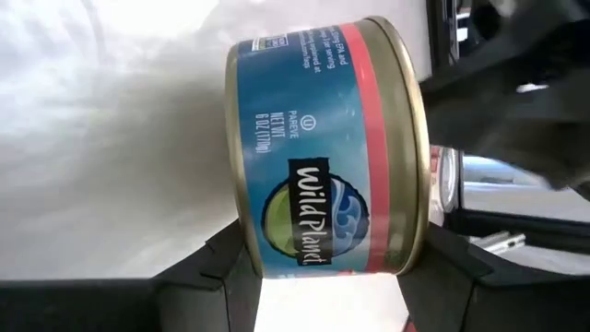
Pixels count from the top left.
**open gripper how much for the gold-lidded can? (Unit: cm) Answer in a sentence.**
I'd say 4.4 cm.

**Estimate the physical length of the gold-lidded can from the picture. (Unit: cm) Tell me briefly.**
Best guess, 6.5 cm.

**depth from camera for the gold-lidded can
(Unit: cm) Tell me briefly.**
6.6 cm from the camera.

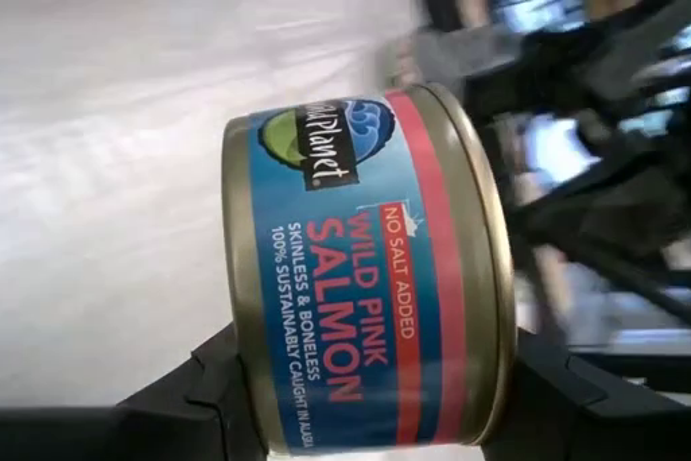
**open gripper how much for the can? (Unit: cm) Answer in a sentence.**
I'd say 4.6 cm.

**Estimate the physical length of the can from the picture. (Unit: cm) Tell me briefly.**
Best guess, 6.6 cm.

**depth from camera for the can
(Unit: cm) Tell me briefly.**
7.0 cm from the camera.

